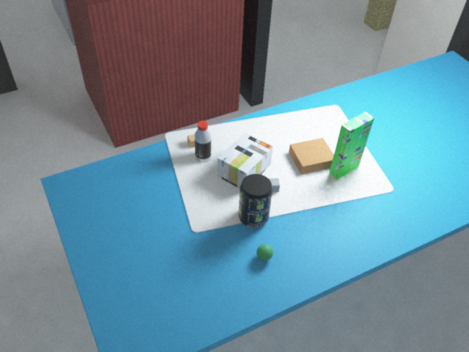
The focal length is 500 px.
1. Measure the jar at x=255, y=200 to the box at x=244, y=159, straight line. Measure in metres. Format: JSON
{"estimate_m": 0.19}
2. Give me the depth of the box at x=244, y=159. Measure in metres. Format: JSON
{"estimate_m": 1.41}
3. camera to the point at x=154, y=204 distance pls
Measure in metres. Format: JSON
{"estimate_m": 1.39}
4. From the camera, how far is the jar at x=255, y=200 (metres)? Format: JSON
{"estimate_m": 1.26}
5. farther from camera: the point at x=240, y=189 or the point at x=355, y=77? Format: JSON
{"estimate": "point at x=355, y=77"}
